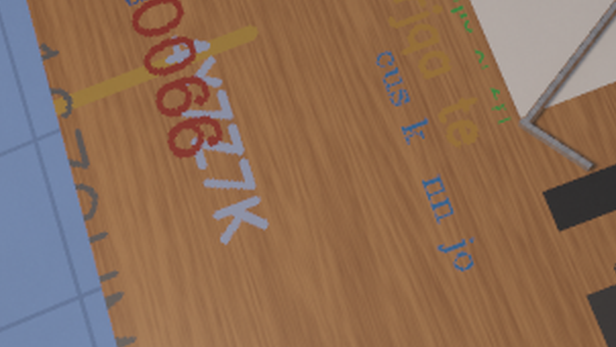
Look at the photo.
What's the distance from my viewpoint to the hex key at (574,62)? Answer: 10.7 inches
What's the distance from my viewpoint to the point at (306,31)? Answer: 11.8 inches
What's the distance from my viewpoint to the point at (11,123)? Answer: 12.3 inches
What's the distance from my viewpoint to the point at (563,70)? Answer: 10.7 inches
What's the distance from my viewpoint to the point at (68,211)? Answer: 11.7 inches
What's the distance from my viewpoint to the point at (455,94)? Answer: 11.0 inches
